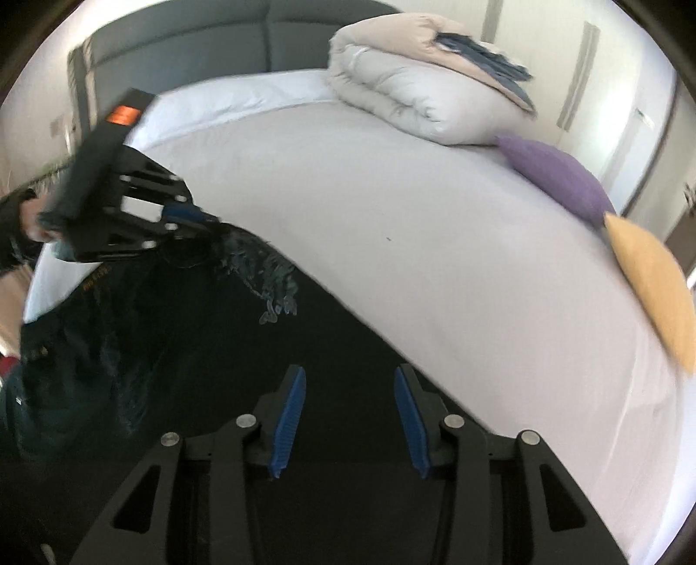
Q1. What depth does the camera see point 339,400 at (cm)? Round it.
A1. about 18 cm

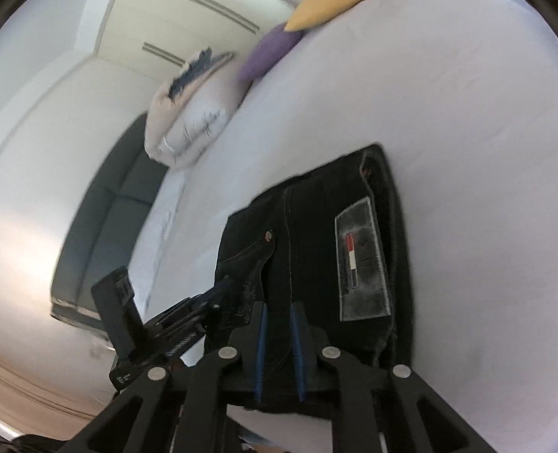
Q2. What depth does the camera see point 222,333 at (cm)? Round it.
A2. about 22 cm

